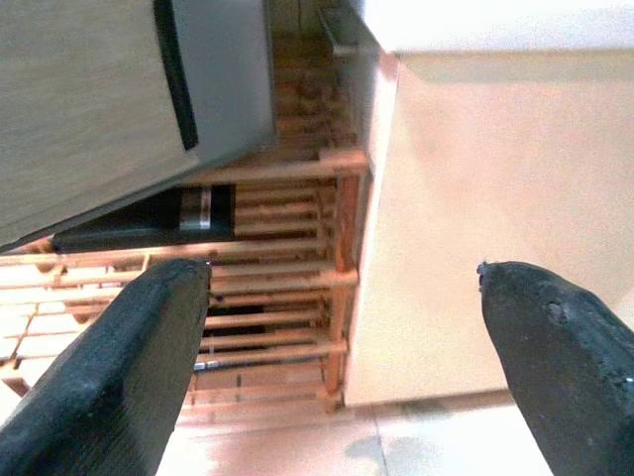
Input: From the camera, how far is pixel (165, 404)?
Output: 8 cm
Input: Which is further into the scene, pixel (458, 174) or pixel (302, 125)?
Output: pixel (302, 125)
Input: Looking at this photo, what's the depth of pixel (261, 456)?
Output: 81 cm
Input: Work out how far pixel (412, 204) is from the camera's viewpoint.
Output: 44 cm
